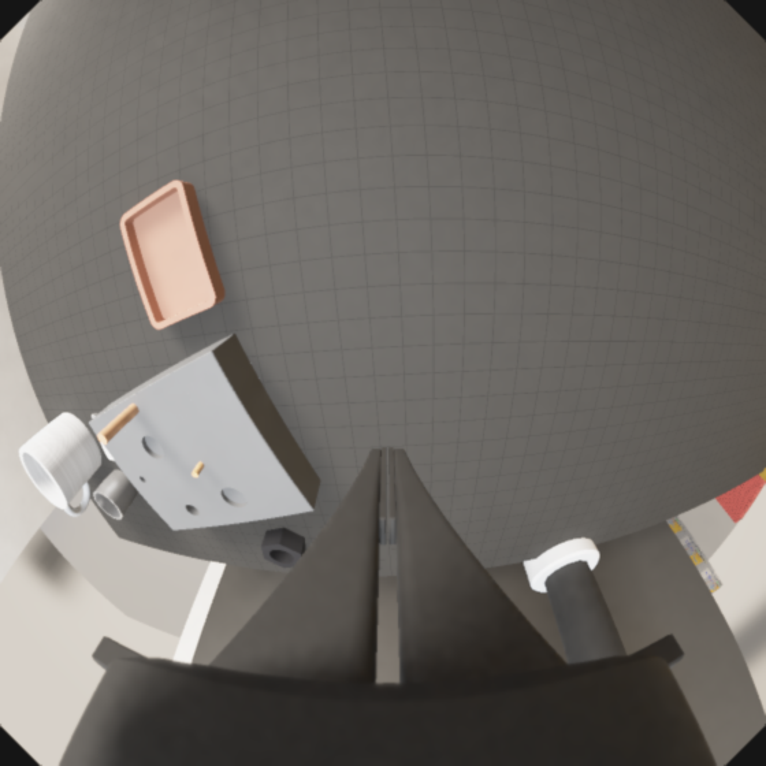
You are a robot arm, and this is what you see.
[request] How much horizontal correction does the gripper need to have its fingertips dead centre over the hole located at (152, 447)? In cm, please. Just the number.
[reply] 18
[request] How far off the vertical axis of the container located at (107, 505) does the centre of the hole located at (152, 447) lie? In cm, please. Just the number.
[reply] 14
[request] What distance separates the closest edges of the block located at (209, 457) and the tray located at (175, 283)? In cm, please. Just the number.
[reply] 2
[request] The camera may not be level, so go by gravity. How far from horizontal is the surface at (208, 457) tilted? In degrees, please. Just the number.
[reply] 2
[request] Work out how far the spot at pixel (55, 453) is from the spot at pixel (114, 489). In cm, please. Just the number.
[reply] 7
